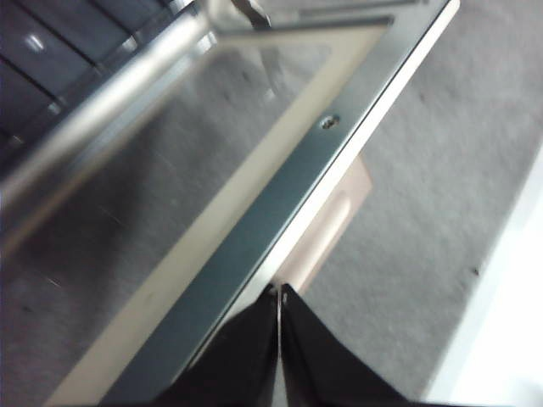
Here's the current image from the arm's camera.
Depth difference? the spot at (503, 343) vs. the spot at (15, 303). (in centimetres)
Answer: By about 8.5 centimeters.
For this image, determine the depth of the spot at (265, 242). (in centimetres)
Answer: 11.2 centimeters or so.
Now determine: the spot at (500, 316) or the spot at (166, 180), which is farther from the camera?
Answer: The spot at (500, 316) sits farther back.
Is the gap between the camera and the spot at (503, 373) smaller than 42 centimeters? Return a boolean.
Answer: true
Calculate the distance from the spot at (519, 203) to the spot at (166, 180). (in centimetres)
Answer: Around 30.5 centimeters, point to point.
